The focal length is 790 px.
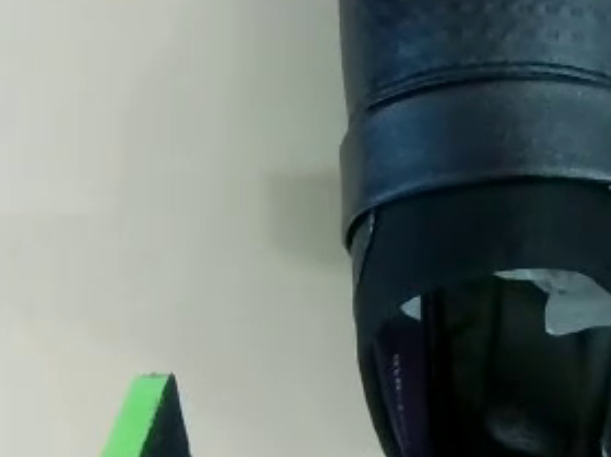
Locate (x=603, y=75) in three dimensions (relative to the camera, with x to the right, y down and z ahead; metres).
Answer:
(0.062, -0.031, 0.155)

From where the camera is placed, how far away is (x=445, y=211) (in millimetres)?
160

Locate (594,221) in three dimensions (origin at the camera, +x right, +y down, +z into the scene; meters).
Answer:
(0.058, -0.001, 0.152)

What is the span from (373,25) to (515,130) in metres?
0.04

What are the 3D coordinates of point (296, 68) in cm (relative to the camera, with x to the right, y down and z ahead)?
(-0.3, -4.9, 24.3)

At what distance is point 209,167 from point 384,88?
105 mm

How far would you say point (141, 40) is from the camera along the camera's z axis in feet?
0.83

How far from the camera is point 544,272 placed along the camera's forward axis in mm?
154

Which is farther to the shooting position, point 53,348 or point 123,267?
point 53,348

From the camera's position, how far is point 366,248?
173 mm

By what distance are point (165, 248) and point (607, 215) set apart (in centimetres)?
16.8

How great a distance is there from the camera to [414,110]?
0.16 meters

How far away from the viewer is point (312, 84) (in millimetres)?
244

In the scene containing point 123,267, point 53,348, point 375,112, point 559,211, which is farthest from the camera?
point 53,348

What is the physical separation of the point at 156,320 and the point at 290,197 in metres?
0.07

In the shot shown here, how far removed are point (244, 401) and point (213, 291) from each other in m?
0.05

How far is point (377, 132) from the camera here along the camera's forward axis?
17.1cm

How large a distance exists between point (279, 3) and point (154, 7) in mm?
42

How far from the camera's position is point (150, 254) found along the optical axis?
0.28m

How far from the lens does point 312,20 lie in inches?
9.30

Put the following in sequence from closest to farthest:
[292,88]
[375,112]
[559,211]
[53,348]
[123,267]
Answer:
[559,211], [375,112], [292,88], [123,267], [53,348]

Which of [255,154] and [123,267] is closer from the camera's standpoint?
[255,154]

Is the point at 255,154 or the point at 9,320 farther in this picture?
the point at 9,320
